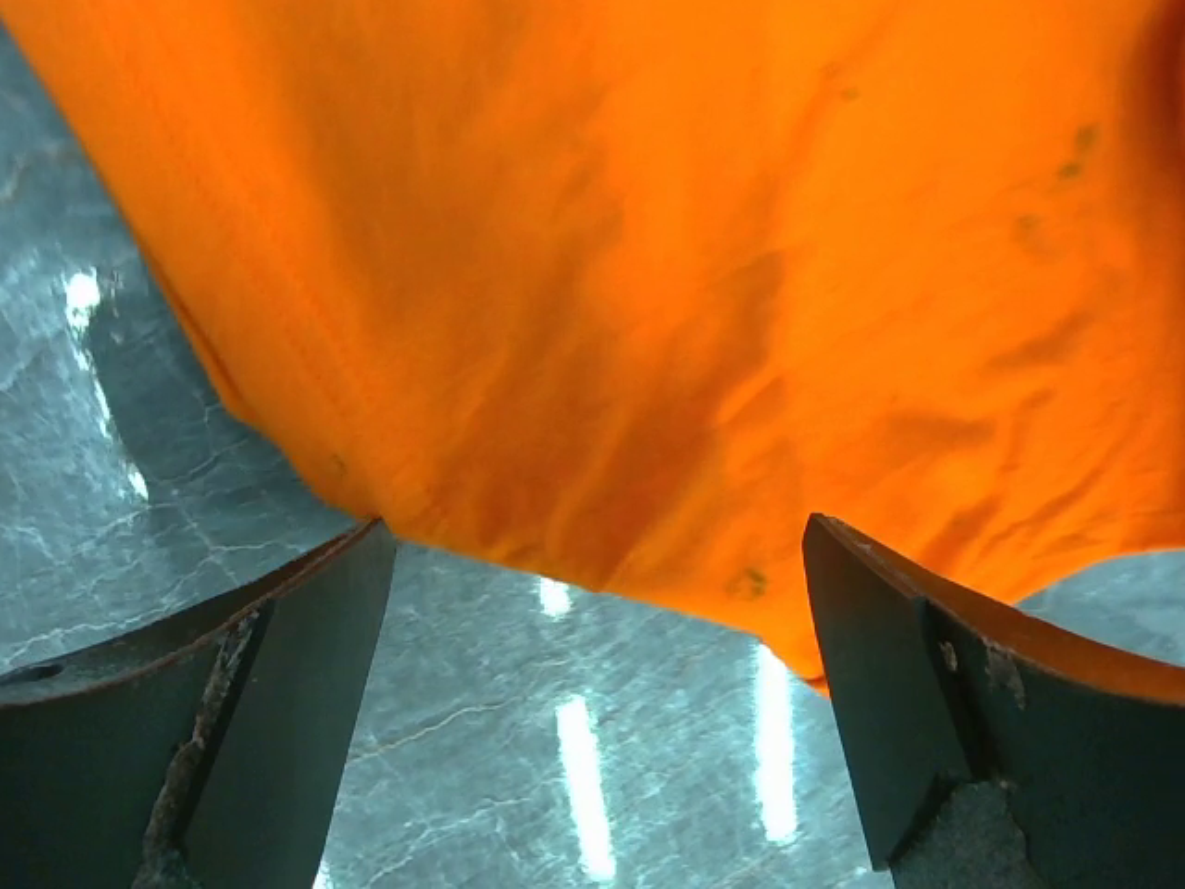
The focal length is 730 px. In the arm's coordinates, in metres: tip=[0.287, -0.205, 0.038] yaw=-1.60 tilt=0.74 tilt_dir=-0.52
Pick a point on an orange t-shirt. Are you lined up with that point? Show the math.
Orange t-shirt: at (595, 291)
Spot straight below the gripper: (554, 504)
Gap right in the image ≈ 0.010 m
Gap up in the image ≈ 0.049 m
Image right, in the arm's axes = (cos(yaw), sin(yaw)) = (cos(-1.60), sin(-1.60)) = (-0.029, -1.000)
Image up, in the arm's axes = (-sin(yaw), cos(yaw)) = (1.000, -0.029)
Move = gap right × image right + gap up × image up = 0.010 × (-0.029, -1.000) + 0.049 × (1.000, -0.029) = (0.049, -0.011) m
New position = tip + move = (0.287, -0.205) + (0.049, -0.011) = (0.336, -0.216) m
Length of the move = √(0.049² + (-0.011)²) = 0.050 m
Lined up (within 0.02 m)? 0.050 ≥ 0.02, so no
